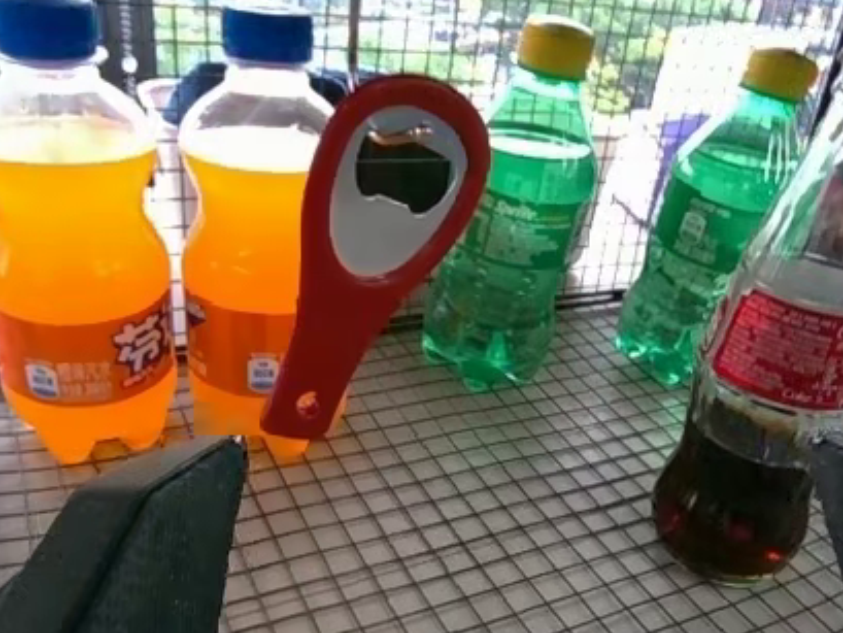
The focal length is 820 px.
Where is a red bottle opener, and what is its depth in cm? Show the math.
Location: (367, 248)
Edges: (310, 438), (430, 78)
Size in pixels = sqrt((430 - 310)**2 + (438 - 78)**2) = 379 px
Actual size ~ 9.7 cm
Depth = focal length * actual size / size in pixels = 820 * 9.7 / 379 = 21.0 cm
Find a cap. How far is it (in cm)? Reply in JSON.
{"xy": [42, 21], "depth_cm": 22.7}
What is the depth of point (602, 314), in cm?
47.5
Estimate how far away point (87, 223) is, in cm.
25.1
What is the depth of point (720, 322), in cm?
27.0
